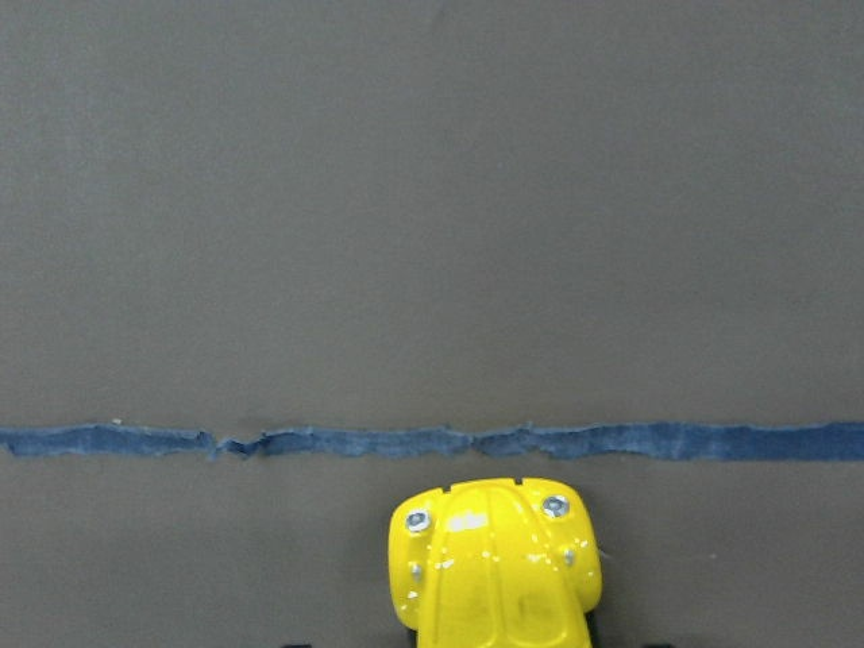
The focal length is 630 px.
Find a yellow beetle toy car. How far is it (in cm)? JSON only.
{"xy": [493, 556], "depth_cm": 13.4}
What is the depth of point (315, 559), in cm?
16.4
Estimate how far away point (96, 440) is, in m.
0.166
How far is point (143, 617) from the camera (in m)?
0.167
